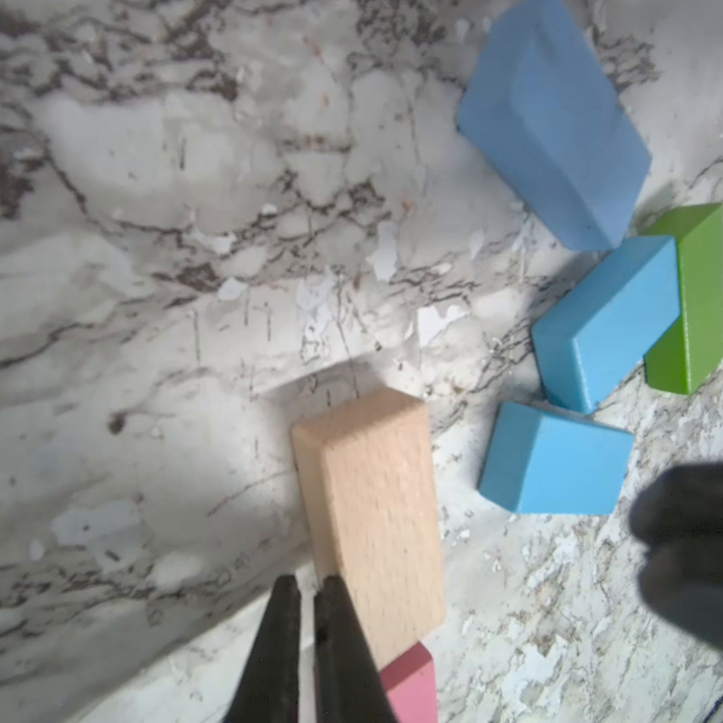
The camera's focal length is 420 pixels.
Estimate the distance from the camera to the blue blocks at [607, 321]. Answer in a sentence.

In this image, the depth of the blue blocks at [607, 321] is roughly 5.0 inches.

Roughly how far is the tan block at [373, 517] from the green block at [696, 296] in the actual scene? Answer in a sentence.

The green block at [696, 296] lies at a distance from the tan block at [373, 517] of about 5.9 inches.

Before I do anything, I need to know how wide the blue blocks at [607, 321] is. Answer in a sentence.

The blue blocks at [607, 321] measure 1.3 inches across.

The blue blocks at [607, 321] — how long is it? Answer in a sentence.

In real life, the blue blocks at [607, 321] are about 2.5 inches long.

